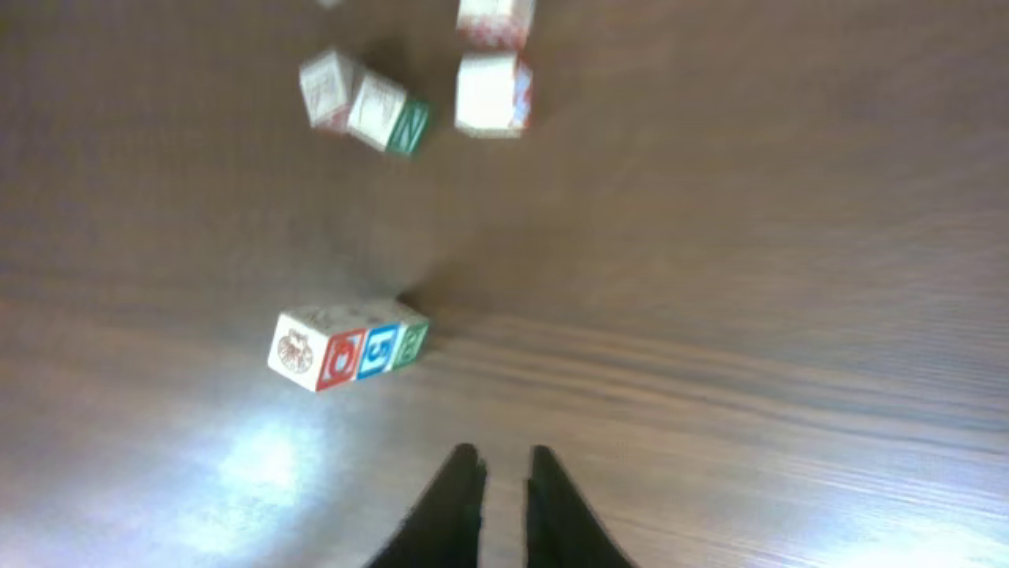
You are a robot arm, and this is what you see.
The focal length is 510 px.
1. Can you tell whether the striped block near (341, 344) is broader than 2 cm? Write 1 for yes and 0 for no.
1
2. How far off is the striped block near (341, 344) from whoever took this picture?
Roughly 24.7 cm from the viewpoint.
